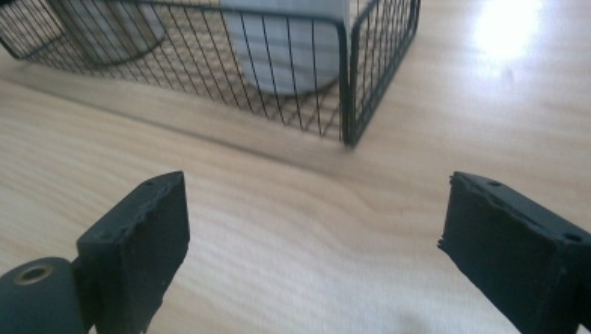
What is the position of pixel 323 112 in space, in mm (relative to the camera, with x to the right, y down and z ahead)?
(19, -37, 224)

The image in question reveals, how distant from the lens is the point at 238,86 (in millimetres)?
258

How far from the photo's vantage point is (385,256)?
5.99 inches

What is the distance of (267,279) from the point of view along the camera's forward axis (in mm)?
152

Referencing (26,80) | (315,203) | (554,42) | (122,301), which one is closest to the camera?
(122,301)

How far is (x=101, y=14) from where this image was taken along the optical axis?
0.278m

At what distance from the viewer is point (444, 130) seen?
19.8 cm

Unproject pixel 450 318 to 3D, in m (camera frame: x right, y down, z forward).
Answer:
(0.062, 0.061, 0.132)

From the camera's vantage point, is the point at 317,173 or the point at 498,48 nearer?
the point at 317,173

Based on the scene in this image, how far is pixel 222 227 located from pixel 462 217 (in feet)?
0.394

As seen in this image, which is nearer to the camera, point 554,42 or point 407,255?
point 407,255

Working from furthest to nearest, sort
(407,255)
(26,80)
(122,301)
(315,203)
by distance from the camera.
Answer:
(26,80) > (315,203) > (407,255) > (122,301)

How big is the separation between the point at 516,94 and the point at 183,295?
228mm

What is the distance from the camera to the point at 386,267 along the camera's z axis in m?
0.149

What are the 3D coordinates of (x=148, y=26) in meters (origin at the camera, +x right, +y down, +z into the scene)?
(-0.142, -0.136, 0.312)

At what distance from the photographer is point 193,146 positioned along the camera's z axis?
21.8 cm

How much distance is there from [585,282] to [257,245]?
12.7cm

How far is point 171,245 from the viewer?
0.277 feet

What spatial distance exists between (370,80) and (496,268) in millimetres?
180

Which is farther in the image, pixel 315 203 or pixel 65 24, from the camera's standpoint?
pixel 65 24

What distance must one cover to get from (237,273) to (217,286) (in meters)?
0.011

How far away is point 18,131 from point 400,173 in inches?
11.65

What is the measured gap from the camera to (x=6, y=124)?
0.888 ft
